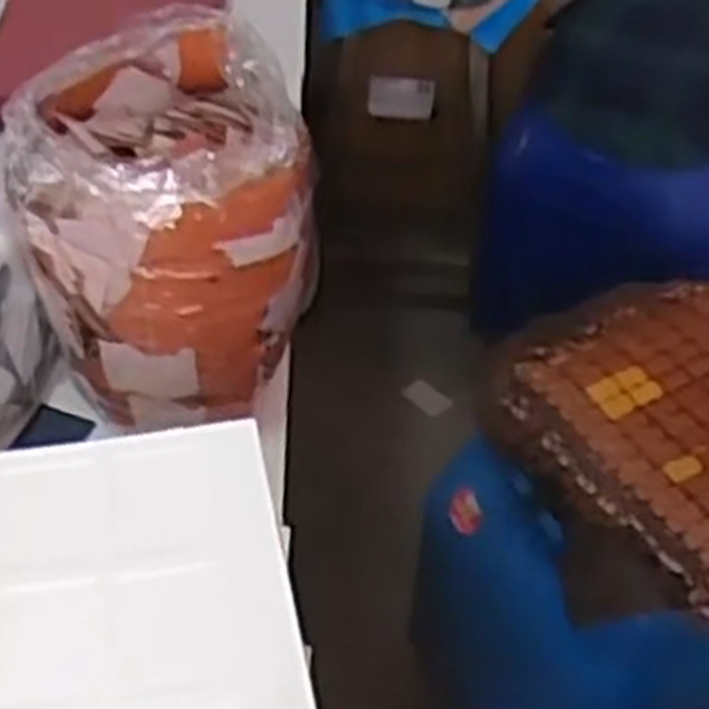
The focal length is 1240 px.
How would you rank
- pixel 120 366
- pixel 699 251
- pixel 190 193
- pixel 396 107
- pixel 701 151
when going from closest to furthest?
pixel 190 193 → pixel 120 366 → pixel 701 151 → pixel 699 251 → pixel 396 107

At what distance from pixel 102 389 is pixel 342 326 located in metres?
1.059

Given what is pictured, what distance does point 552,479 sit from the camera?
1071 millimetres

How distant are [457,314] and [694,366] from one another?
83.8cm

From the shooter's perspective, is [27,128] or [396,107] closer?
[27,128]

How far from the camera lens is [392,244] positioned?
1996 millimetres

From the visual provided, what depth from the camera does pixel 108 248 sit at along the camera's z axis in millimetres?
767

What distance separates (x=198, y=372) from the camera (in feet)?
2.719

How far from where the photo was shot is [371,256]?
1.982 metres

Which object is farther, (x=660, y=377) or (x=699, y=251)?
(x=699, y=251)

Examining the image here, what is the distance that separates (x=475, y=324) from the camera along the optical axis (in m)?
1.943

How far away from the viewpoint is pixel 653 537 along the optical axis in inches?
39.82

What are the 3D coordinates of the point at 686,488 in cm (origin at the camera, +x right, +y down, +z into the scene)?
(26.3, 10.8, 103.1)

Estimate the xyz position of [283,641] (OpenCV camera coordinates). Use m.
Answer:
(-0.033, 0.133, 0.572)

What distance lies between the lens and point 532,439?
3.574ft

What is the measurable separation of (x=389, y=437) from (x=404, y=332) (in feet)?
0.621

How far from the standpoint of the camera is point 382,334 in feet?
6.257

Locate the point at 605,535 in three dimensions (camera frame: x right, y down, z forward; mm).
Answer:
(201, 147, 1036)

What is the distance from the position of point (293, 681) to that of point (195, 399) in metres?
0.322

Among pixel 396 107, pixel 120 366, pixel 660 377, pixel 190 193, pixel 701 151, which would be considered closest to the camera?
pixel 190 193

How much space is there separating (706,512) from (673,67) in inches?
27.64

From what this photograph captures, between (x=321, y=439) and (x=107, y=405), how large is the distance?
37.05 inches

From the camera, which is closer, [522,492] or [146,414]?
[146,414]
